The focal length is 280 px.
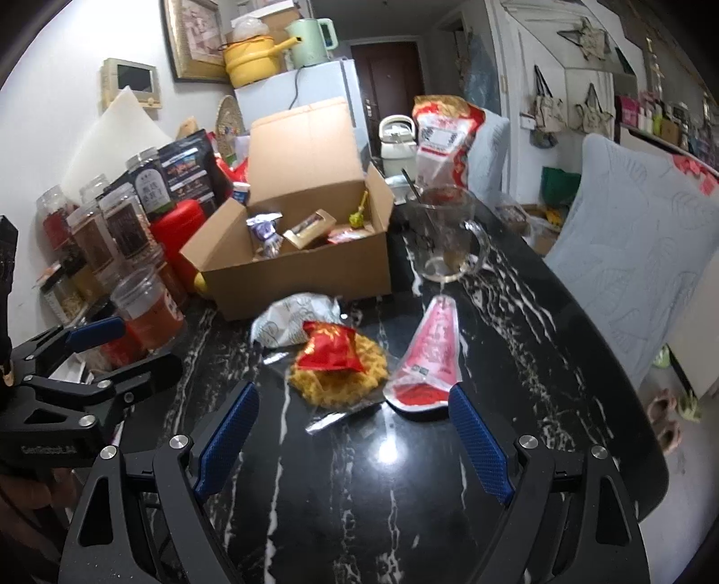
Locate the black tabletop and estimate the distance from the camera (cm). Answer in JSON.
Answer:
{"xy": [517, 323], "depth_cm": 27.3}

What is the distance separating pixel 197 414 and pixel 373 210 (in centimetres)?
38.5

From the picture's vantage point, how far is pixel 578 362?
215 millimetres

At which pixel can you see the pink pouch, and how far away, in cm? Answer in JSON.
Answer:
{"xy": [430, 360], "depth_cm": 24.9}

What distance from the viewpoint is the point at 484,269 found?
0.356 m

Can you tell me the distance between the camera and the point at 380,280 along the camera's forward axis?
33.5 centimetres

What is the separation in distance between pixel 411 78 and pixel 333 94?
305.1 cm

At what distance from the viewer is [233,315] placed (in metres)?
0.356

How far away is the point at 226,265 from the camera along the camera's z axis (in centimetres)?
38.4

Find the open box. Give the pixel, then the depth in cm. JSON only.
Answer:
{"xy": [297, 273], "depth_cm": 31.2}

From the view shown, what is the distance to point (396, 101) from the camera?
300.9cm

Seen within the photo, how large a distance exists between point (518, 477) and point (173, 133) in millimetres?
990

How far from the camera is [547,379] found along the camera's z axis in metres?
0.213

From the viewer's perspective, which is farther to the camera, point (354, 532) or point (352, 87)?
point (352, 87)

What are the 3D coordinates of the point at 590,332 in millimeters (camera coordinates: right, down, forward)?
(277, 30, 236)

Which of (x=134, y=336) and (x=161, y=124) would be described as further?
(x=161, y=124)

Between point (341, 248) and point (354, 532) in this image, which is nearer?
point (354, 532)

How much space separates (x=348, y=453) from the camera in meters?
0.205

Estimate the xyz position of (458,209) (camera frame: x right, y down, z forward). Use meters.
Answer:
(0.113, -0.106, 0.273)

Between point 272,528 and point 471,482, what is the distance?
158 millimetres
